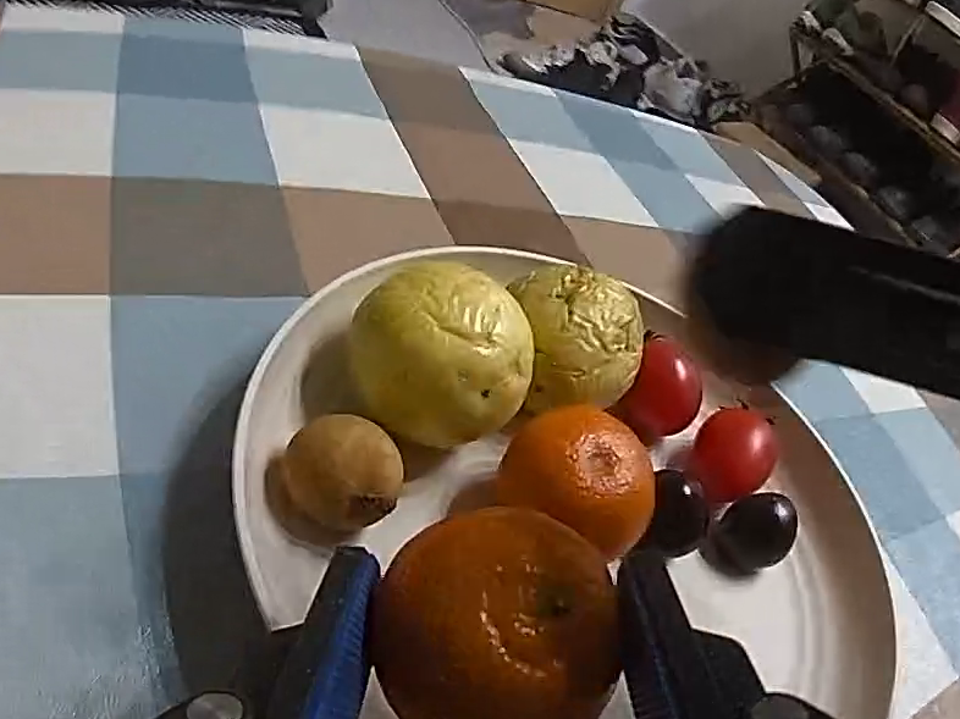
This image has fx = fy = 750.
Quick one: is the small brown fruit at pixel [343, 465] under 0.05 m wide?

Yep

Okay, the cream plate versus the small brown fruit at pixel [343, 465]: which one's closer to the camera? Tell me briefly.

That's the small brown fruit.

